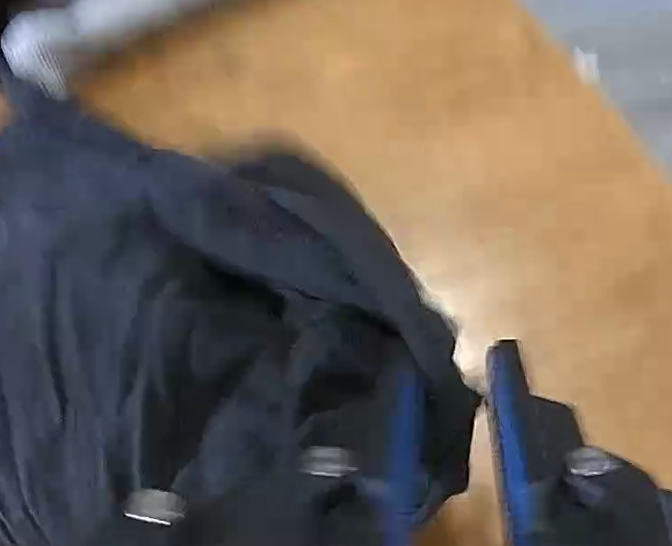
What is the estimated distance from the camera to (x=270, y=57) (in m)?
0.295

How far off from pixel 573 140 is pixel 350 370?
164mm

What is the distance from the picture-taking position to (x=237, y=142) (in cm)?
26.9

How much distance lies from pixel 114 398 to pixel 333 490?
140 mm

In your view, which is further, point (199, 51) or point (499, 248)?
point (199, 51)

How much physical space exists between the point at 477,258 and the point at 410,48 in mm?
132

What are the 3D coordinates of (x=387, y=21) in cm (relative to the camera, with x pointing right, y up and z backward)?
(2.6, 14.3, -29.5)

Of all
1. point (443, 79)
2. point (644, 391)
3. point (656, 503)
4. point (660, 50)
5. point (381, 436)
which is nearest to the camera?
point (656, 503)

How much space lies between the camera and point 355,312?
0.158m

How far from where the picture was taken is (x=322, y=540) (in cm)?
7.1

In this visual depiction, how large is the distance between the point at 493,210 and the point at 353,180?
0.211 feet

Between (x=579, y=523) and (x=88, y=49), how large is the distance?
345 mm

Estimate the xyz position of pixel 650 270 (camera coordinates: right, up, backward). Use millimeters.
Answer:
(131, -2, -207)

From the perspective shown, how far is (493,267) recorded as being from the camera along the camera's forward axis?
0.220 meters

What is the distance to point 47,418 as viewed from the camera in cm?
19.7

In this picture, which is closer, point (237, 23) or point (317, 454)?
point (317, 454)

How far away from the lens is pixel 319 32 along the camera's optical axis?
29.8cm

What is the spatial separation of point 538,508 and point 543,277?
0.507 ft

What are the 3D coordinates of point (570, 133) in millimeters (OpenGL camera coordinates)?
(112, 66, -244)

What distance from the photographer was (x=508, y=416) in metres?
0.095

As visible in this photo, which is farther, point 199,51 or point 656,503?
point 199,51

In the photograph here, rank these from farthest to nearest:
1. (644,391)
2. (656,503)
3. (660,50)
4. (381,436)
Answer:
(660,50) → (644,391) → (381,436) → (656,503)

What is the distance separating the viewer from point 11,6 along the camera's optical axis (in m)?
0.291
